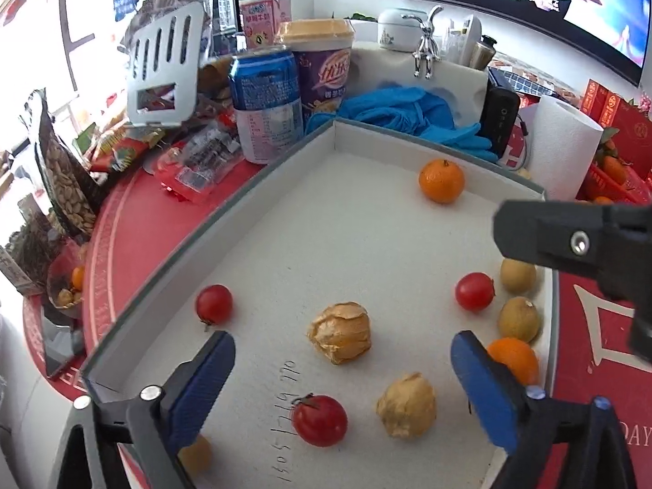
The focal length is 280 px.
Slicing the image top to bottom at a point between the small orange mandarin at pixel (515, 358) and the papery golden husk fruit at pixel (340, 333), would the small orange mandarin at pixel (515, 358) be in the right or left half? right
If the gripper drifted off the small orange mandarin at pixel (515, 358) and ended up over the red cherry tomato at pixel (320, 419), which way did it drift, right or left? left
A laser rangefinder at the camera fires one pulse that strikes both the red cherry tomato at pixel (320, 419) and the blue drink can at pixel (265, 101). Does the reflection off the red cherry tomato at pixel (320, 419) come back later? no
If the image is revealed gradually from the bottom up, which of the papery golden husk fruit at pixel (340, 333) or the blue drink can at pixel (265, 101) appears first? the papery golden husk fruit
